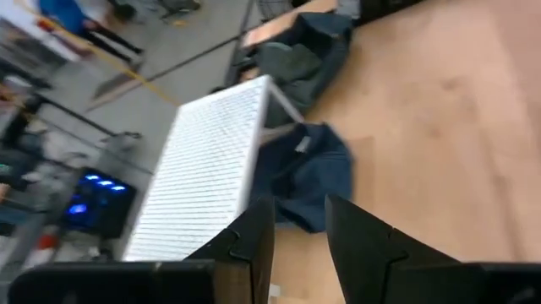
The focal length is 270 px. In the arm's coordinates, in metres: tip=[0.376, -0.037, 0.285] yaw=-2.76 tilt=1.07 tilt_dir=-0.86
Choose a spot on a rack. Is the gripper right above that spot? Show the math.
Rack: at (203, 160)
Spot straight below the gripper: (410, 299)
Offset right in the picture ≈ -0.230 m
Offset up in the picture ≈ 0.194 m
Picture right, in the arm's axes = (cos(yaw), sin(yaw)) = (cos(-2.76), sin(-2.76)) = (-0.928, -0.372)
Picture up, in the arm's axes = (-sin(yaw), cos(yaw)) = (0.372, -0.928)
Move = offset right × picture right + offset up × picture up = -0.230 × (-0.928, -0.372) + 0.194 × (0.372, -0.928) = (0.286, -0.094) m
New position = tip + move = (0.376, -0.037) + (0.286, -0.094) = (0.662, -0.131) m
Length of the move = √(0.286² + (-0.094)²) = 0.301 m
Lined up (within 0.02 m)? 0.301 ≥ 0.02, so no
